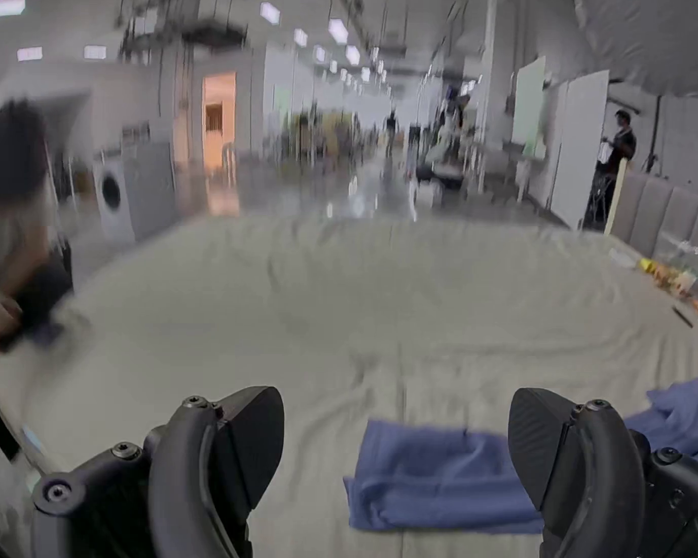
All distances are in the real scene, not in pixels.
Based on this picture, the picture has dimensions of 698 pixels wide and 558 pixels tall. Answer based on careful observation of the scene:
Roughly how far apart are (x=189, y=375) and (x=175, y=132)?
24.776ft

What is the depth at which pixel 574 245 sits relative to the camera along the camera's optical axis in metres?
0.871

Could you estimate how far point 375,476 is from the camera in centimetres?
27.4

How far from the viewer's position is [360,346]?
0.472 meters

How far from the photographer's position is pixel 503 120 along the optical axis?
4544 mm

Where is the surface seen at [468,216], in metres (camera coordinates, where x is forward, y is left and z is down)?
(2.770, -1.235, -0.648)

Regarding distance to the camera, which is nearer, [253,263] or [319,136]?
[253,263]

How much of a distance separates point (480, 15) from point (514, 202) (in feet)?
17.217

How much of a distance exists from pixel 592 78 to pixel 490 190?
7.919 ft

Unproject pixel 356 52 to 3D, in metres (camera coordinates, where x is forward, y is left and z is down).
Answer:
(5.658, 0.042, -5.513)

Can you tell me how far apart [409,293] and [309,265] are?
0.264m

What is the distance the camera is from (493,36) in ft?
12.483

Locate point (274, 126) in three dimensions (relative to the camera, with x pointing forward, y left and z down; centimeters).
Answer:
(620.5, 189.3, -357.6)

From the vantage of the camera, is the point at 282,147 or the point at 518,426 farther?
the point at 282,147

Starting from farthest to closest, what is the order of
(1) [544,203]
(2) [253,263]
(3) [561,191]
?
1. (1) [544,203]
2. (3) [561,191]
3. (2) [253,263]

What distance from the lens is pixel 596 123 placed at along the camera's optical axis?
176.9cm

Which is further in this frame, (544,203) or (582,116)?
(544,203)

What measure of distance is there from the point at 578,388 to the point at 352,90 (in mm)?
7457

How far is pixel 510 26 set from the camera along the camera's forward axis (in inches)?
141.11

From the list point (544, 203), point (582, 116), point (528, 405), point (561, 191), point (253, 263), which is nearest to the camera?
point (528, 405)

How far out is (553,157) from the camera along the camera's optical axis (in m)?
2.818

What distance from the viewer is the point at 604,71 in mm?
1454

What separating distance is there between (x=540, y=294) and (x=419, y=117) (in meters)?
6.802
